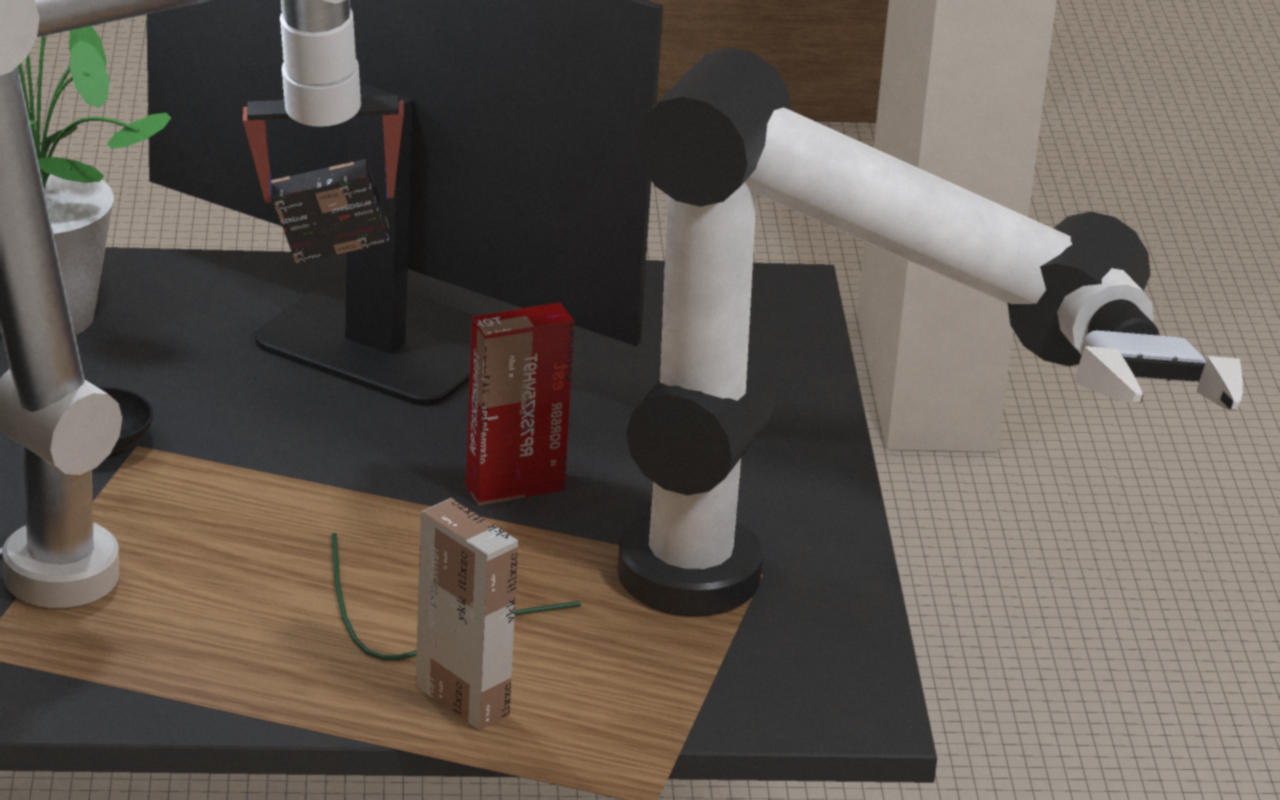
Please tell me the depth of the monitor at (x=472, y=172) as seen from the camera. Report lengths in cm. Use a full sentence.
Answer: Seen from the camera, the monitor at (x=472, y=172) lies at a depth of 337 cm.
in the picture how much farther away the surface at (x=272, y=235) is than the surface at (x=187, y=187)
Report lengths in cm. Use a full sentence.
Answer: The surface at (x=272, y=235) sits deeper in the scene than the surface at (x=187, y=187), by 156 cm.
Can you measure the monitor at (x=472, y=172) to the box at (x=519, y=403), in cm? Use a full sentence.
Answer: Between the monitor at (x=472, y=172) and the box at (x=519, y=403), the distance is 26 cm.
Calculate the distance from the surface at (x=187, y=187) to the surface at (x=178, y=104). Report lengths in cm. Use a full sentence.
Answer: Measured point to point, the surface at (x=187, y=187) and the surface at (x=178, y=104) are 9 cm apart.
Which is nearest the camera out of the surface at (x=667, y=754) and the surface at (x=178, y=104)? Use a full sentence.
Answer: Depth-wise, of the surface at (x=667, y=754) and the surface at (x=178, y=104), the nearer is the surface at (x=667, y=754).
What's the range from the camera to the box at (x=519, y=403), in cm? Use a full sentence.
Answer: From the viewpoint of this photo, the box at (x=519, y=403) is 324 cm away.
In this picture, how far from the camera is the surface at (x=557, y=440), in cm? Use a full sentence.
Answer: The distance from the camera to the surface at (x=557, y=440) is 328 cm.
Along the viewing direction, how far away is the surface at (x=493, y=198), in cm? Use a full sentence.
Answer: The z-distance from the camera to the surface at (x=493, y=198) is 337 cm.
